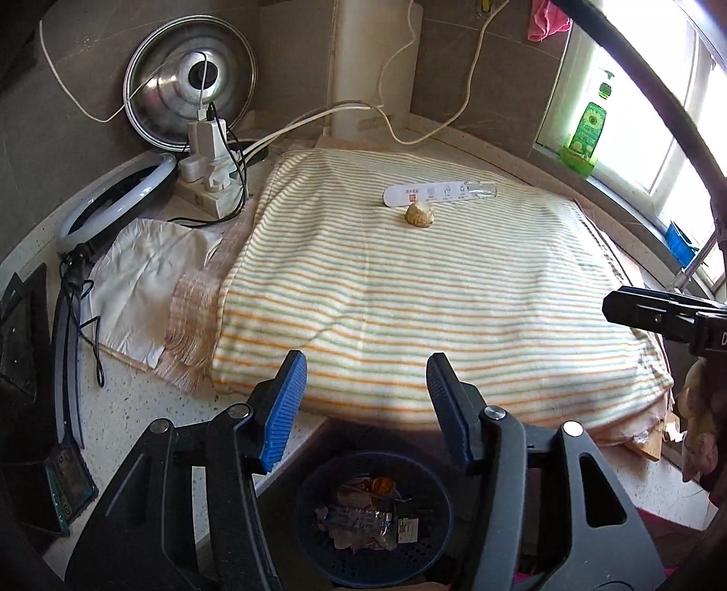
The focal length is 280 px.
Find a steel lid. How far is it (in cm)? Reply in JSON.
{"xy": [191, 82], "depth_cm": 33.6}
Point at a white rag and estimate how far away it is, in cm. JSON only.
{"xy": [146, 277], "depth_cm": 24.7}
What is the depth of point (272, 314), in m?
0.214
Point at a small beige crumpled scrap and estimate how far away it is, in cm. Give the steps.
Pixel: (419, 214)
Edge pixels: (406, 212), (434, 217)
Span in pixels = sqrt((434 - 406)^2 + (217 - 212)^2) = 28 px
Actual span: about 3.5 cm
Distance from the camera = focal length * actual span / span in pixels = 280 * 3.5 / 28 = 35.0 cm
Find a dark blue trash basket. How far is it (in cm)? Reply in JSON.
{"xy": [375, 514], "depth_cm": 42.3}
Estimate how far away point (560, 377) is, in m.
0.203
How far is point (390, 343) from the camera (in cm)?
22.4
